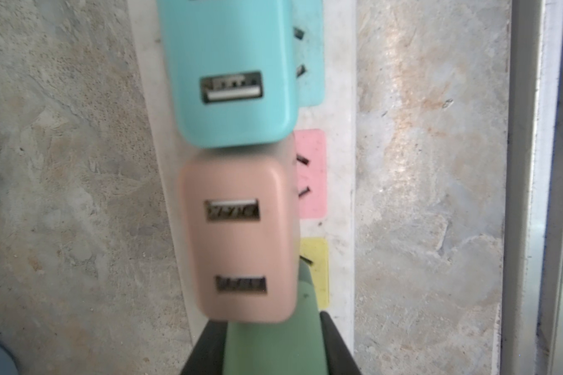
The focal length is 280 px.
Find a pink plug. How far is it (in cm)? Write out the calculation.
Location: (241, 237)
Edge pixels: (234, 152), (252, 321)
Apparent size = √((252 - 234)² + (321 - 152)²) = 170 px
True size ≈ 4.0 cm
Depth = focal length × true size / apparent size = 280 × 4.0 / 170 = 6.6 cm
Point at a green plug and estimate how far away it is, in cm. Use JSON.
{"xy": [271, 354], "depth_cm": 6.6}
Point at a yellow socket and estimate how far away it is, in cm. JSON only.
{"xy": [319, 271], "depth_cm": 11.9}
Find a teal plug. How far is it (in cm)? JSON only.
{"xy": [225, 34], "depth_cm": 5.3}
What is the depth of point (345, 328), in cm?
12.6
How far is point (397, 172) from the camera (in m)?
0.14
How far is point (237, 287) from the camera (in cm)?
6.9
